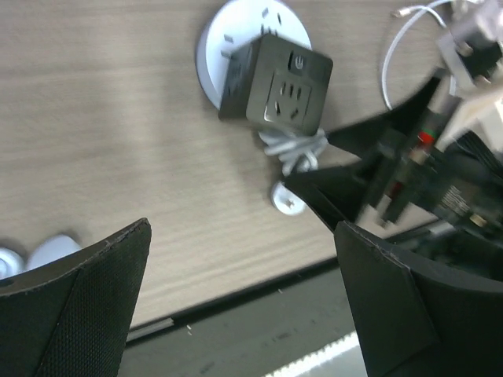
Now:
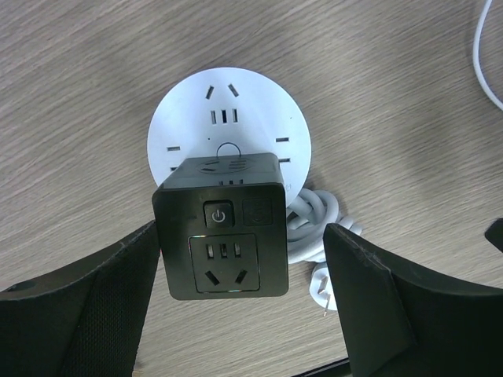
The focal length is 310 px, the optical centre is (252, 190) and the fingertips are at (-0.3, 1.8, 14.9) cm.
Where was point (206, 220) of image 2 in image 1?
[290, 63]
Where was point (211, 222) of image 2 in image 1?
[293, 67]
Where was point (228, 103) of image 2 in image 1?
[274, 26]
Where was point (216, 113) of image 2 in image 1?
[264, 28]
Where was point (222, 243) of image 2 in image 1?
[291, 85]
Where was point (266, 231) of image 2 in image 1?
[318, 87]
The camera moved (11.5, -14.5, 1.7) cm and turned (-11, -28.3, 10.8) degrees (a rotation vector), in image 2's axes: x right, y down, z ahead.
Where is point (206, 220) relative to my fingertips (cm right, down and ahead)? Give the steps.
Match in image 1: (290, 63)
Lens distortion: small
With the camera's turn undone = (290, 63) rotated by (11, 28.3, -10.8) degrees = (445, -75)
Shift in y = -75 - 220 = -295 px
Pixels from centre = -75 - 190 = -265 px
Depth = (focal length * move down - pixels from centre * move ahead) / shift = (310 * (-14.5) - (-265) * 1.7) / (-295) = (-4495 - (-450.5)) / (-295) = -4044.5 / (-295) = 13.7 cm
Right of the camera = (x - centre x) * depth / focal length = (206 - 252) * 13.7 / 310 = -2.0 cm
Down from the camera = (y - centre y) * depth / focal length = (220 - 190) * 13.7 / 310 = 1.3 cm
From the fingertips = (right, down, depth) - fingertips = (-2.0, 1.3, 13.7) - (-0.3, 1.8, 14.9) = (-1.7, -0.5, -1.2) cm
Is that point where the fingertips would close? maybe
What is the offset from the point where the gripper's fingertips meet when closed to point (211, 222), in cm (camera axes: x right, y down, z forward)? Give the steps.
Match in image 1: (293, 67)
Lens distortion: small
With the camera's turn undone = (293, 67) rotated by (11, 28.3, -10.8) degrees = (450, -71)
Shift in y = -71 - 222 = -293 px
Pixels from centre = -71 - 190 = -261 px
Depth = (focal length * move down - pixels from centre * move ahead) / shift = (310 * (-14.5) - (-261) * 1.7) / (-293) = (-4495 - (-443.7)) / (-293) = -4051.3 / (-293) = 13.8 cm
Right of the camera = (x - centre x) * depth / focal length = (211 - 252) * 13.8 / 310 = -1.8 cm
Down from the camera = (y - centre y) * depth / focal length = (222 - 190) * 13.8 / 310 = 1.4 cm
From the fingertips = (right, down, depth) - fingertips = (-1.8, 1.4, 13.8) - (-0.3, 1.8, 14.9) = (-1.5, -0.4, -1.1) cm
Is that point where the fingertips would close? maybe
